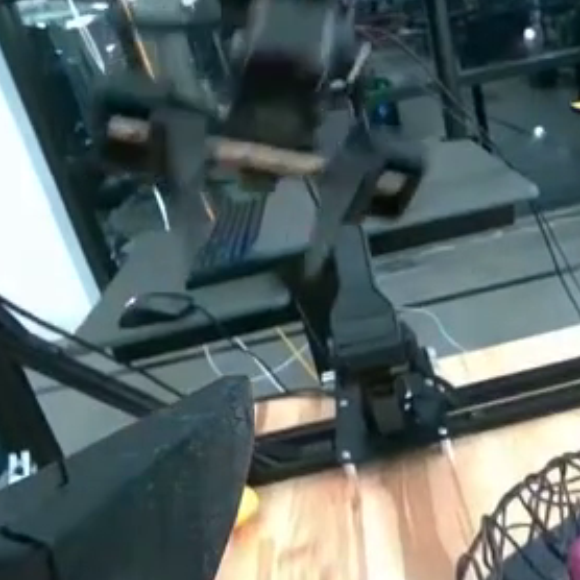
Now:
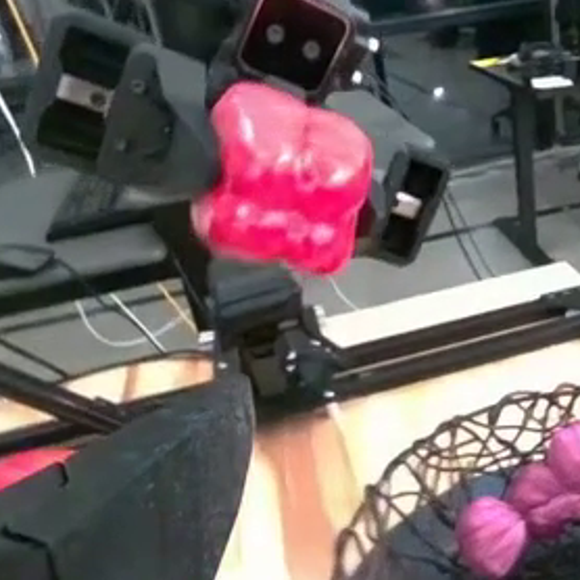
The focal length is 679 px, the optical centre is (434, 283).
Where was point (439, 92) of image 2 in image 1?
[538, 132]
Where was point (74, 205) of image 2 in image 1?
[208, 256]
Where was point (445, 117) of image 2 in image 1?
[545, 158]
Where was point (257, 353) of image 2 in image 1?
[378, 392]
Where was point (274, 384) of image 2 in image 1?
[393, 421]
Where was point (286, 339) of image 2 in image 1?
[403, 379]
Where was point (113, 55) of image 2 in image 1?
moved
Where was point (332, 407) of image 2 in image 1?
[446, 444]
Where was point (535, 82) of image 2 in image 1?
out of view
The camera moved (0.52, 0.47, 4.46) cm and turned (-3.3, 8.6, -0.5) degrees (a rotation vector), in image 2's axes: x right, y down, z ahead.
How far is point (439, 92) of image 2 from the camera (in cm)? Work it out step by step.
In image 1: (538, 132)
Lens distortion: small
Without the rotation = (538, 132) rotated by (3.3, -8.6, 0.5) degrees = (437, 93)
Parallax in x = 437 − 439 = -2 px, too small to triangulate
Depth by eye ≈ 369.4 cm
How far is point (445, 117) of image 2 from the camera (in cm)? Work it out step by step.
In image 1: (545, 158)
Lens distortion: small
Without the rotation = (545, 158) rotated by (3.3, -8.6, 0.5) degrees = (444, 120)
Parallax in y = 120 − 117 = 3 px, too small to triangulate
Depth by eye ≈ 375.8 cm
